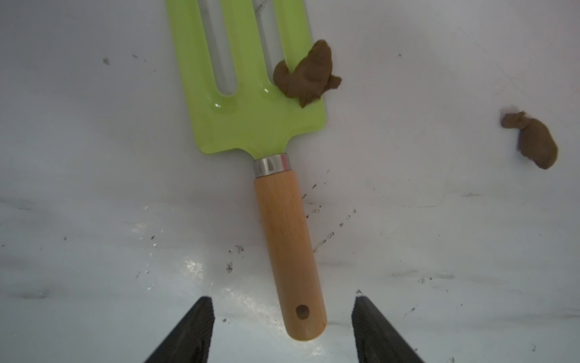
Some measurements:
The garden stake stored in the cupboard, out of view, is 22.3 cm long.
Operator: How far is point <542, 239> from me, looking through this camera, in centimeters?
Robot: 16.1 centimeters.
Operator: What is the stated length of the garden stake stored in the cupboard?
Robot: 22.3 cm
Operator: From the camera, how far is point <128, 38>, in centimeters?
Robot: 11.3 centimeters.
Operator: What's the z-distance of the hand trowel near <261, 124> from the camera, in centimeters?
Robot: 11.7 centimeters.
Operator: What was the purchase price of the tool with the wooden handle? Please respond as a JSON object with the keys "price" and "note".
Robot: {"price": null, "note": "The purchase price cannot be determined from the photo."}
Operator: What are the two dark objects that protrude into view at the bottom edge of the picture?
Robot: Gripper fingers
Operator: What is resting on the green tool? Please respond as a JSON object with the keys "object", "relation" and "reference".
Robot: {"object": "irregular brown lump", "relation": "on", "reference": "green tool"}
